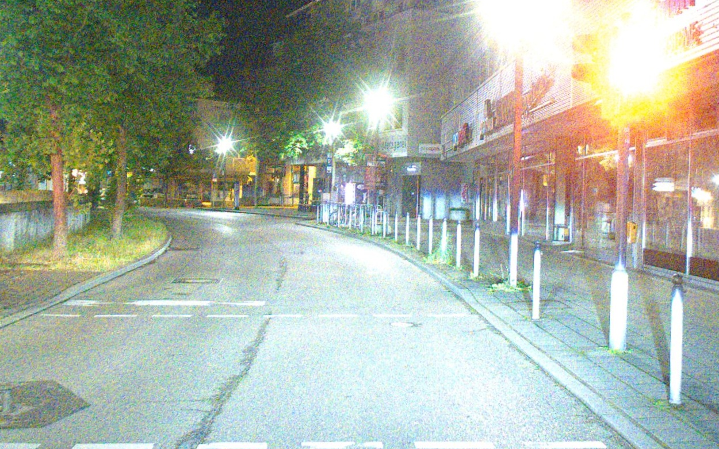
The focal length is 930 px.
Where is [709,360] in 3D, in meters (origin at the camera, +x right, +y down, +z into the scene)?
(3.16, 1.17, 8.34)

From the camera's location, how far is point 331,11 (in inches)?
2082

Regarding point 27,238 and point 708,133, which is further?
point 27,238

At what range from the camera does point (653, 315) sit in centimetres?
1125

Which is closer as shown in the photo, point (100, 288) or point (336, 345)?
point (336, 345)

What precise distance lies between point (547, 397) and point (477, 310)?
5219mm

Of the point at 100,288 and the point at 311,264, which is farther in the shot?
the point at 311,264

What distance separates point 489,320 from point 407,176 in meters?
41.3

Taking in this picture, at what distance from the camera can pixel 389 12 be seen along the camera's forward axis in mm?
55532

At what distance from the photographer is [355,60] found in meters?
48.8

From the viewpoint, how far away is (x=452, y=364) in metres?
8.57

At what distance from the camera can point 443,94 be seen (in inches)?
2013

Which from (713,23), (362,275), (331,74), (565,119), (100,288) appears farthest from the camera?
(331,74)

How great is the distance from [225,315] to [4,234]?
942 cm

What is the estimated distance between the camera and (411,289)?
15.0 meters

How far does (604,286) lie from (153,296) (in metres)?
7.09

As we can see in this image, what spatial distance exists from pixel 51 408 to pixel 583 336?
18.0ft

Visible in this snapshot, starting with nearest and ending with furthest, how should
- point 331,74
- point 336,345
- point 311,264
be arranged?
1. point 336,345
2. point 311,264
3. point 331,74

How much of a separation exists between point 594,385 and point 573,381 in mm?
174

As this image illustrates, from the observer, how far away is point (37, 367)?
8.35m

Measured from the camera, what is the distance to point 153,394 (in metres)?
7.28

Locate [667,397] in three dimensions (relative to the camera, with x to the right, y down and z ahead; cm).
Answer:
(229, 123, 688)

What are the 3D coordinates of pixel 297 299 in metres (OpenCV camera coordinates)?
(-0.91, 1.04, 13.69)
